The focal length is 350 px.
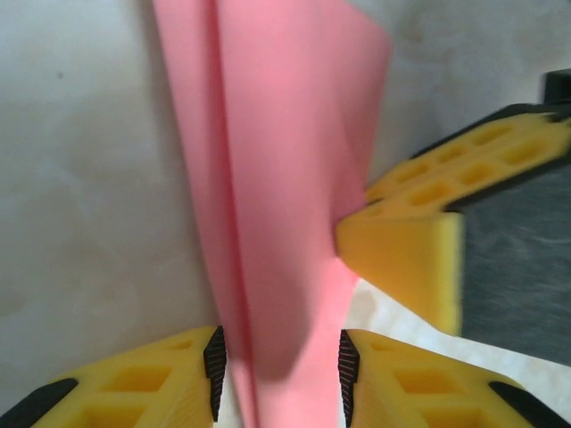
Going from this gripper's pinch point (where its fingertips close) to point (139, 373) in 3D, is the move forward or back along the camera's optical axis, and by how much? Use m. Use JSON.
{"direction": "back", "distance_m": 0.022}

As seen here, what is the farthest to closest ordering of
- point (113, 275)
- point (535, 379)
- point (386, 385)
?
point (535, 379) → point (113, 275) → point (386, 385)

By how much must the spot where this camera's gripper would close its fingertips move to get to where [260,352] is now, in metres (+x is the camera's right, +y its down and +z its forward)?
(-0.007, 0.006, 0.011)

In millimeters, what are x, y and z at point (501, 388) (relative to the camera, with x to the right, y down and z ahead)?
(39, 30, 61)

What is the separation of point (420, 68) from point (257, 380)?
12.1 cm

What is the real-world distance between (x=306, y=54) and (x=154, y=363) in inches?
3.40

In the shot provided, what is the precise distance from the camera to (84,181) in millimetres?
78

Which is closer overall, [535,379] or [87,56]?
[87,56]

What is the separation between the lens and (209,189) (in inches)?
3.61

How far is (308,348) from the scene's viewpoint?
11.3cm

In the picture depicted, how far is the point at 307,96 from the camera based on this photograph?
0.328ft

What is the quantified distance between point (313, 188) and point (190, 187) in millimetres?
36

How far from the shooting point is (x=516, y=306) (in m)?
0.08

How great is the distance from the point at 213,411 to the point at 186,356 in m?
0.02

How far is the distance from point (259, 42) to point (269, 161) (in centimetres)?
3.1

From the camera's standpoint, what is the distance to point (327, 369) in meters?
0.12

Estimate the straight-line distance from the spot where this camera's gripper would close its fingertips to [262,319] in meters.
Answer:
0.01

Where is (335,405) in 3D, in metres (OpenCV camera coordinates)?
(0.020, 0.067, 0.125)

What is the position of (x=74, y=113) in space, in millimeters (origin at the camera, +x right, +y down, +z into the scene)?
(-45, -22, 76)

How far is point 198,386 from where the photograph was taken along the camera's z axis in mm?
72

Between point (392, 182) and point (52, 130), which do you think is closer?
point (52, 130)

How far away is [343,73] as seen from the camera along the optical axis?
0.358 feet

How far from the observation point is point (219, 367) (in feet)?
0.30

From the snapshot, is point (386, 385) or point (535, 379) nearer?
point (386, 385)

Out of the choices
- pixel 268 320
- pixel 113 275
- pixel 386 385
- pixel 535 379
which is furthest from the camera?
pixel 535 379

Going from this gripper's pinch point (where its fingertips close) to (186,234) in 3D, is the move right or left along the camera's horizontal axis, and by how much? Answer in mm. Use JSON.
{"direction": "left", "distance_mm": 25}

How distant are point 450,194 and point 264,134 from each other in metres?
0.05
